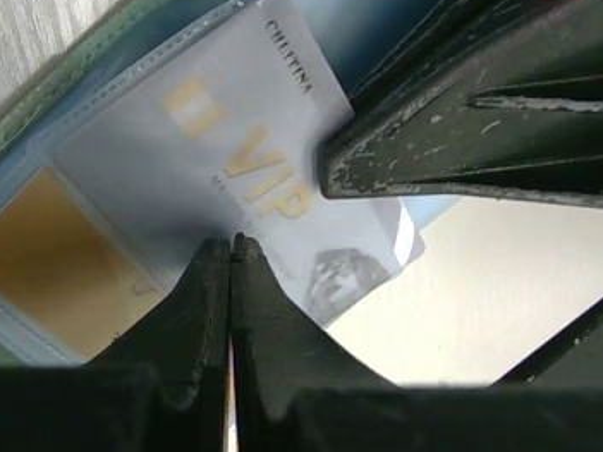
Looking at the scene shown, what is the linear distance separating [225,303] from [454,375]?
17.2 centimetres

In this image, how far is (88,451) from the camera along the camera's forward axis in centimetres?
3.2

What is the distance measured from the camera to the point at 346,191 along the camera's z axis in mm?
150

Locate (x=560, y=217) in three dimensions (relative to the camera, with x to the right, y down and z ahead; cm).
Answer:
(9.9, -0.4, 26.9)

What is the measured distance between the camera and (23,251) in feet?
0.41

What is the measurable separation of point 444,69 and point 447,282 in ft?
0.38

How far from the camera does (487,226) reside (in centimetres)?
23.8

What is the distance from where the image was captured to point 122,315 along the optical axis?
5.70 inches

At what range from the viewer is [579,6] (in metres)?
0.12

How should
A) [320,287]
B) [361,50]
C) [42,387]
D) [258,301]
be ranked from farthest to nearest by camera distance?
[320,287], [361,50], [258,301], [42,387]

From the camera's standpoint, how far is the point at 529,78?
13.7 centimetres

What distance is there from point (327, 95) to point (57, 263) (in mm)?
67

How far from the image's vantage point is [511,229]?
0.815ft

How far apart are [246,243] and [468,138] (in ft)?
0.17

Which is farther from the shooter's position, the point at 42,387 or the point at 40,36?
the point at 40,36

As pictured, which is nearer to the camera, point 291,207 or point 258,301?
point 258,301

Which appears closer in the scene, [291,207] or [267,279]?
[267,279]

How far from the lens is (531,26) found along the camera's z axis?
0.407 ft

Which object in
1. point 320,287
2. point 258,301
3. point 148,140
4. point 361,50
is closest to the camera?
point 258,301

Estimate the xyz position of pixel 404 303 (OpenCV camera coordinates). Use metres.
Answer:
(0.032, 0.024, 0.222)

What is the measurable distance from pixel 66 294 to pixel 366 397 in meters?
0.11

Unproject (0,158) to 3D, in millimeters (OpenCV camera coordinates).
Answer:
(-56, -12, 120)
